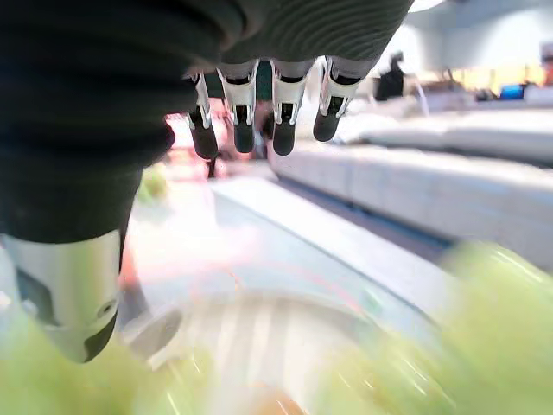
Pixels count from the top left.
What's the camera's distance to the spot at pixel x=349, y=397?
0.147 metres

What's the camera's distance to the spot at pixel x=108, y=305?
0.086 metres

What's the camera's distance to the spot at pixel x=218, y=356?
0.172 metres

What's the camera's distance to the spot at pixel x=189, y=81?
0.064 metres

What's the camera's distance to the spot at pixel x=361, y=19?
0.074 metres

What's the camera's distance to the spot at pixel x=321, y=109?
0.154 metres

